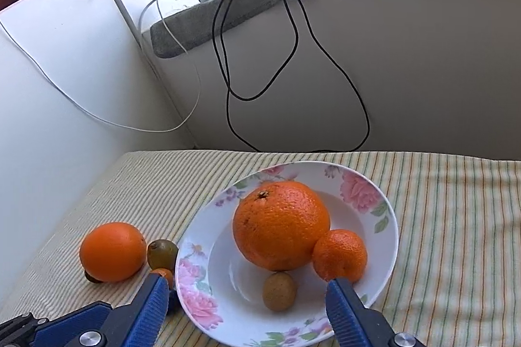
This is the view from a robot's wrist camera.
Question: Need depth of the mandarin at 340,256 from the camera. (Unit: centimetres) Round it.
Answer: ~18 cm

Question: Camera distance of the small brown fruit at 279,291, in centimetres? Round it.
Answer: ~20 cm

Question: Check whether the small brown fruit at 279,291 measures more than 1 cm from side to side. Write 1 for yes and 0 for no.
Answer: 1

